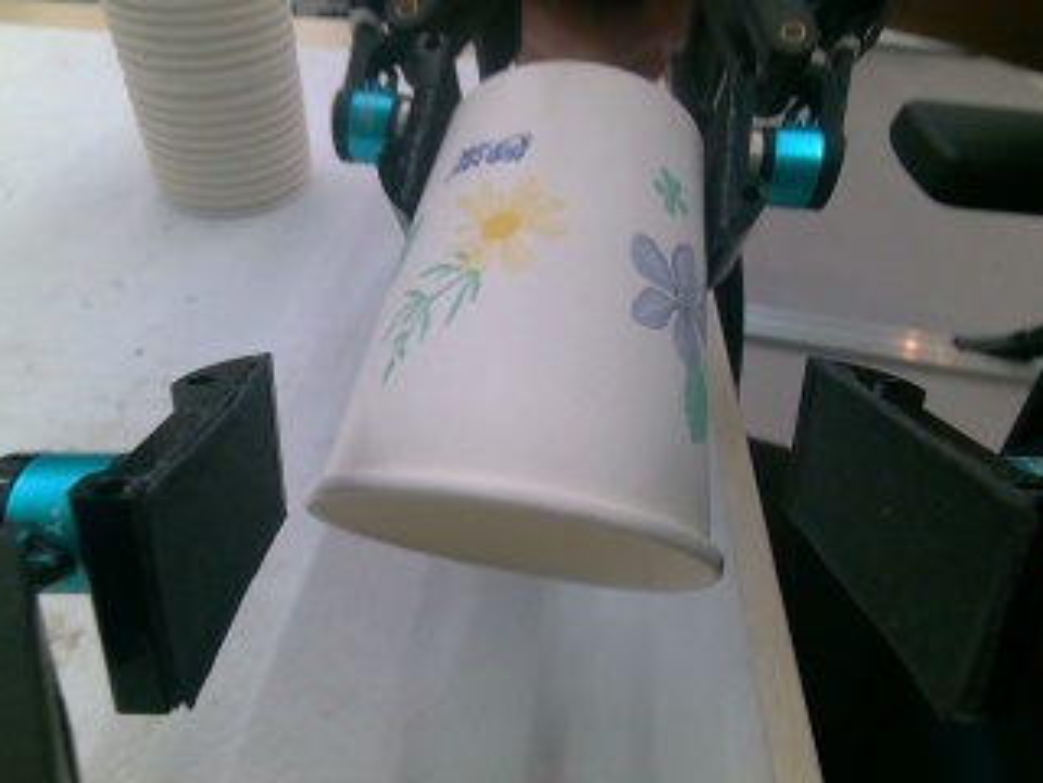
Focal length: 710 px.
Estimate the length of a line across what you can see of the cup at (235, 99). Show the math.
Real span ≈ 6.8 cm
Edge pixels: (135, 114), (299, 90)
Span in the image = sqrt((299 - 135)^2 + (114 - 90)^2) = 166 px
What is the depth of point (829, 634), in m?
0.294
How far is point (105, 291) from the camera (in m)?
0.272
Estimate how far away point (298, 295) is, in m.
0.275
